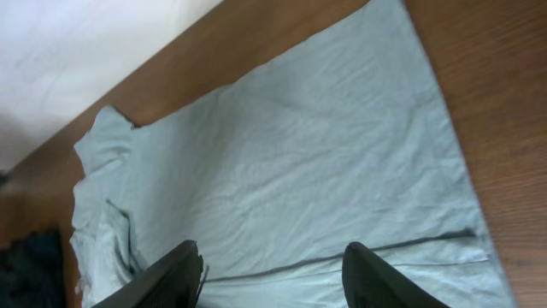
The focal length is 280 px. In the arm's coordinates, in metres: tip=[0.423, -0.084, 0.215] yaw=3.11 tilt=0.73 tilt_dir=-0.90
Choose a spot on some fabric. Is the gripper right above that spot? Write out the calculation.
Fabric: pixel (306, 162)
Where the gripper would land: (380, 207)
Error right in the picture: about -0.082 m
Error up in the picture: about 0.048 m
Picture right, in the arm's axes = (cos(yaw), sin(yaw)) = (cos(3.11), sin(3.11)) = (-1.000, 0.032)
Picture up, in the arm's axes = (-sin(yaw), cos(yaw)) = (-0.032, -1.000)
Move = error right * picture right + error up * picture up = -0.082 * (-1.000, 0.032) + 0.048 * (-0.032, -1.000) = (0.080, -0.051) m
New position = tip + move = (0.423, -0.084) + (0.080, -0.051) = (0.503, -0.135) m
Distance to move = sqrt(0.080^2 + (-0.051)^2) = 0.095 m
Lined up (within 0.02 m)? 0.095 >= 0.02, so no
